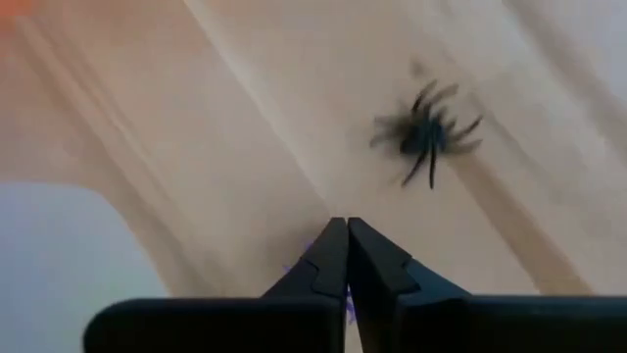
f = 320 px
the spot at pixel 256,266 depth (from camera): 122 mm
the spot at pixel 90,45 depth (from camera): 129 mm
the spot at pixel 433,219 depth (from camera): 111 mm
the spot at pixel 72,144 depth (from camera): 132 mm
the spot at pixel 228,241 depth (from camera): 123 mm
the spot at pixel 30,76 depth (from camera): 134 mm
